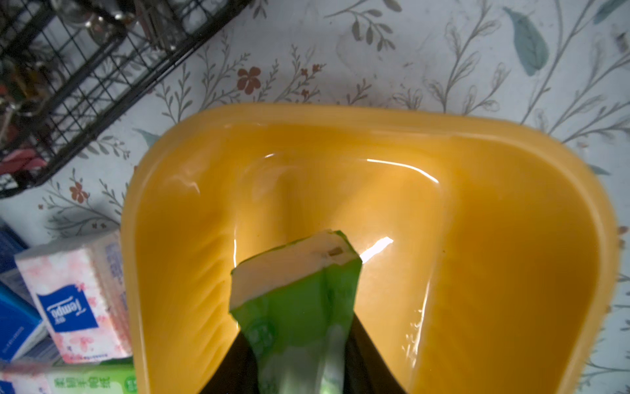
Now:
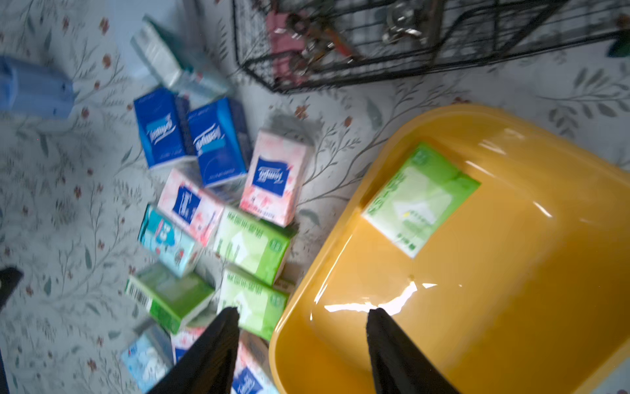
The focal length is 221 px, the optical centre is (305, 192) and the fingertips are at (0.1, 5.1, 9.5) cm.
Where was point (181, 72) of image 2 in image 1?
out of view
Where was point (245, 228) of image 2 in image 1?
[85, 386]
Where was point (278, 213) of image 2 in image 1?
[109, 347]
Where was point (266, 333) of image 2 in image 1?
out of view
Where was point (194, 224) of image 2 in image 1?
out of view
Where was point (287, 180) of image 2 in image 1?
[89, 304]
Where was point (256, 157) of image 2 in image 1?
[35, 296]
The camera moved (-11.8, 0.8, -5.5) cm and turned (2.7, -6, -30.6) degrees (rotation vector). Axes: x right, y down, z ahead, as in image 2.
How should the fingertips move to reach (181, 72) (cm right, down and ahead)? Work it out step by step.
Match in image 1: out of view, so can't triangulate
Depth: about 17.7 cm
Right of the camera: about -9.9 cm
Down from the camera: about -9.0 cm
From the fingertips = (right, down, depth) - fingertips = (-9.9, -9.0, 17.7) - (0.1, 5.1, 9.5) = (-10.0, -14.1, 8.2) cm
Would the fingertips close on that exact spot? no
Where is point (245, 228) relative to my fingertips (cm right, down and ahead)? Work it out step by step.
Match in image 1: (85, 386)
Lens distortion: small
With the camera's turn undone = (85, 386) rotated by (-2.7, 6, 30.6) degrees = (59, 258)
Disparity in x = 59 - 245 = -186 px
Pixels from centre = 59 - 305 = -246 px
Depth = (focal length * move right - pixels from centre * move ahead) / disparity = (221 * (-11.8) - (-246) * (-5.5)) / (-186) = (-2607.8 - 1353) / (-186) = -3960.8 / (-186) = 21.3 cm
Right of the camera: about -5.8 cm
Down from the camera: about 3.2 cm
From the fingertips = (right, down, depth) - fingertips = (-5.8, 3.2, 21.3) - (0.1, 5.1, 9.5) = (-5.9, -1.9, 11.8) cm
Would the fingertips close on that exact spot? no
